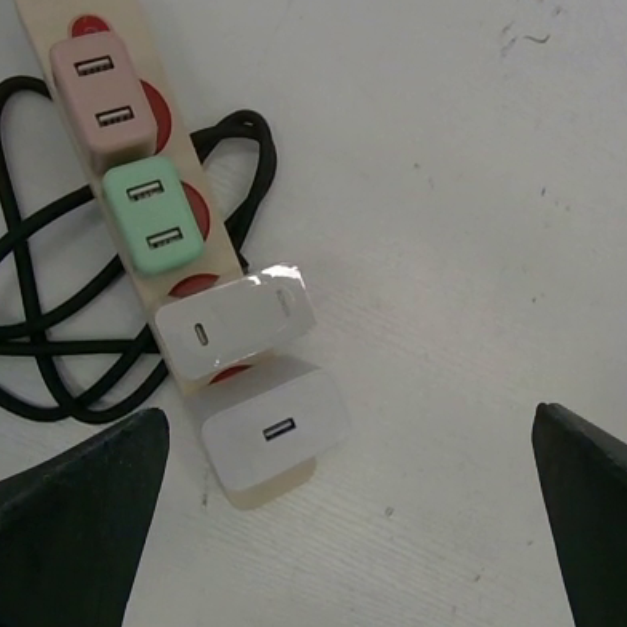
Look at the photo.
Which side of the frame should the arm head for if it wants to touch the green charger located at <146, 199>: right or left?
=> Left
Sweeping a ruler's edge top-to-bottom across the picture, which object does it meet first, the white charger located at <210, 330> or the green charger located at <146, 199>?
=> The green charger
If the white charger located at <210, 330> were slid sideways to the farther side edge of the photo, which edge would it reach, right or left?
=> Right
